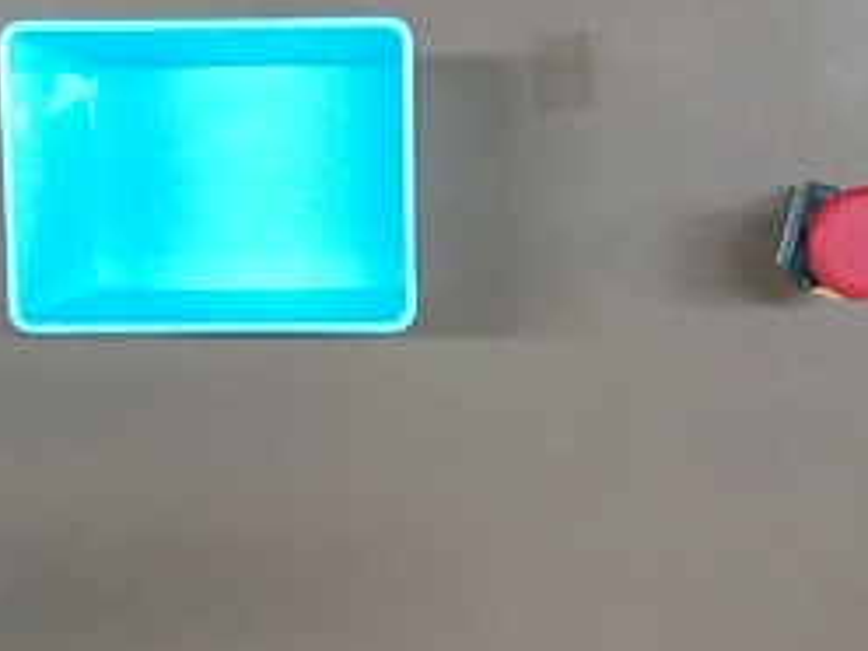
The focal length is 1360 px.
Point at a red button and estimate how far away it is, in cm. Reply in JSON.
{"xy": [866, 243], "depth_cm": 46.2}
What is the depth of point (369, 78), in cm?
53.4
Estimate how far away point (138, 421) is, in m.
0.550
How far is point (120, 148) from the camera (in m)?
0.539
